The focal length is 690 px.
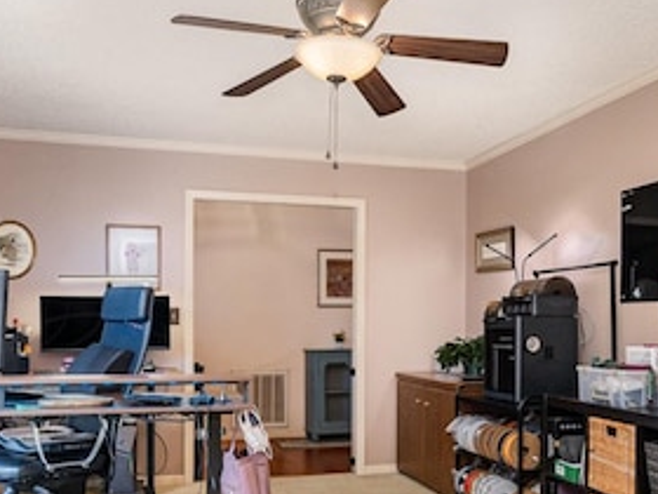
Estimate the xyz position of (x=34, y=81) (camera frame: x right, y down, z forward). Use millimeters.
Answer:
(-1645, -908, 4030)

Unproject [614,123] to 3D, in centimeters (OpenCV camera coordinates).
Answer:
(161, -68, 397)

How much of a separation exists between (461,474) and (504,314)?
3.62ft

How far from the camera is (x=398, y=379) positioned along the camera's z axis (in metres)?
5.49

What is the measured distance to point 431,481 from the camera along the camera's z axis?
4834mm

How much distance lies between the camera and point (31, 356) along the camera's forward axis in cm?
489

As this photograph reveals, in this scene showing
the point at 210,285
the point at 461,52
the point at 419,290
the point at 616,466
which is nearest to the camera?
the point at 461,52

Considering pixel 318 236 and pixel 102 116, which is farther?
pixel 318 236

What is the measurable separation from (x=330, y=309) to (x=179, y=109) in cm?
337

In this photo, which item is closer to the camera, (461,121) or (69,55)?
(69,55)

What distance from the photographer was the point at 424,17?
10.1 feet

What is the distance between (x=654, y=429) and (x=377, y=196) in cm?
316

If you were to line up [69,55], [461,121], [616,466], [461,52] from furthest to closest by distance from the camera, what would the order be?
1. [461,121]
2. [69,55]
3. [616,466]
4. [461,52]

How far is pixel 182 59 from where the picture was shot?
365 cm

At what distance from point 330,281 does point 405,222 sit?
1.84m

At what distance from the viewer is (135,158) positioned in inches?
207

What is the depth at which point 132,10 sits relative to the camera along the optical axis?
3.09 m

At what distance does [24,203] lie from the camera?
5.02 m

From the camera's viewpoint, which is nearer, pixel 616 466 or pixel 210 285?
pixel 616 466

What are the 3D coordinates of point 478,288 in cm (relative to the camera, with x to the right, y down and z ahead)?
(120, 34, 554)

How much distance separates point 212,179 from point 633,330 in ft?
10.4

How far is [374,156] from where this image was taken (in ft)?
18.4

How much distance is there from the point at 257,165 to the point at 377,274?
1.27 meters
